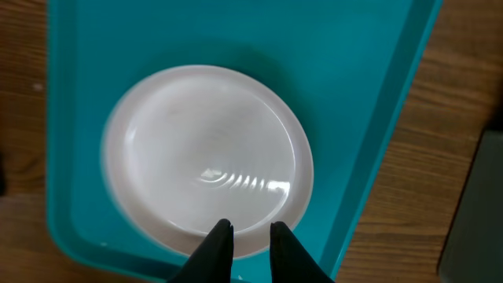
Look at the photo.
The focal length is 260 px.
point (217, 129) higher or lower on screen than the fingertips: Higher.
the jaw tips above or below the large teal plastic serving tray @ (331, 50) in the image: Below.
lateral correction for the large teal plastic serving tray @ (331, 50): Right.
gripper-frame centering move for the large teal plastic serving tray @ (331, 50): Right: 67 mm, then up: 47 mm.
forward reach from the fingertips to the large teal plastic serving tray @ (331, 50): 156 mm.
